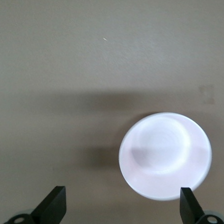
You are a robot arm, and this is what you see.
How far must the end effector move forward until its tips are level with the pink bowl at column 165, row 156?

133 mm.

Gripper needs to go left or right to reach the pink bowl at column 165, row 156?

Right for the pink bowl at column 165, row 156.

